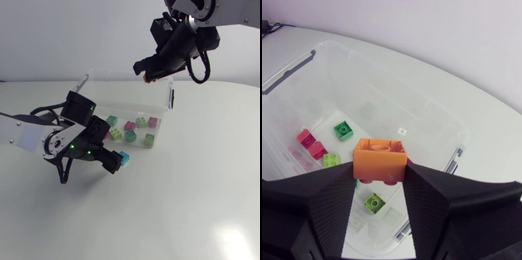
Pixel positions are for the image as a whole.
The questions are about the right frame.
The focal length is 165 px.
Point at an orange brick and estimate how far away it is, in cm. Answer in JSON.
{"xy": [380, 159], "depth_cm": 9.1}
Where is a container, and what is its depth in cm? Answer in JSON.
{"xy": [287, 72], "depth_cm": 23.2}
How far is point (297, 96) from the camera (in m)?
0.28
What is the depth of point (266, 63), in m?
0.49
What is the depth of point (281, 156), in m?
0.16
